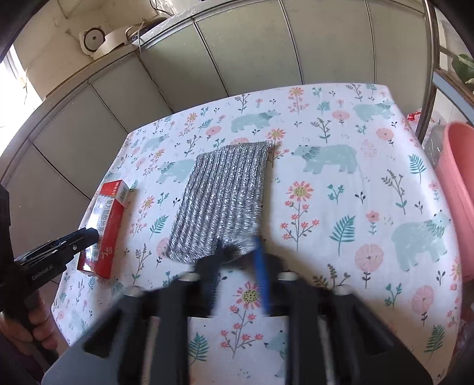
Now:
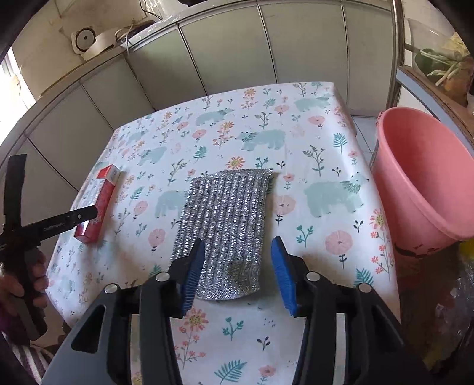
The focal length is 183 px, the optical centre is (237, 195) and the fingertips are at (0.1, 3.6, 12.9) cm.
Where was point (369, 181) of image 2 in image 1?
[451, 222]
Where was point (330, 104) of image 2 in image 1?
[394, 114]
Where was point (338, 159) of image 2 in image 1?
[418, 190]
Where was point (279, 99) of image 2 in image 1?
[334, 102]
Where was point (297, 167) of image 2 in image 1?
[379, 202]
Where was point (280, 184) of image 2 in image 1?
[363, 226]
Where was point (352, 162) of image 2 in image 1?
[434, 197]
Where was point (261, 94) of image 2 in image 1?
[311, 95]
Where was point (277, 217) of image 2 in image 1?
[364, 275]
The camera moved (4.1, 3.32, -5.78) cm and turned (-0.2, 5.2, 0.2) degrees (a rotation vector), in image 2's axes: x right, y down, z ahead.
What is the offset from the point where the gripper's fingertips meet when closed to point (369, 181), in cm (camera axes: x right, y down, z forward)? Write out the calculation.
Match in image 1: (451, 222)
Lens distortion: too large to triangulate
Depth ≈ 13.6 cm
Right of the camera ≈ 12.1 cm
Down from the camera ≈ -1.2 cm
From the fingertips = (right, down, depth) - fingertips = (12.1, -1.2, 13.6) - (0.1, 3.6, 12.9) = (12.0, -4.8, 0.7) cm
If I closed now, would that point be between the fingertips? no
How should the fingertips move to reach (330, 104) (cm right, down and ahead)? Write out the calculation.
Match in image 1: (394, 114)
Lens distortion: too large to triangulate
Depth ≈ 21.7 cm
Right of the camera ≈ 13.6 cm
Down from the camera ≈ -13.3 cm
From the fingertips = (right, down, depth) - fingertips = (13.6, -13.3, 21.7) - (0.1, 3.6, 12.9) = (13.5, -16.9, 8.8) cm
If I closed now, would that point be between the fingertips? no
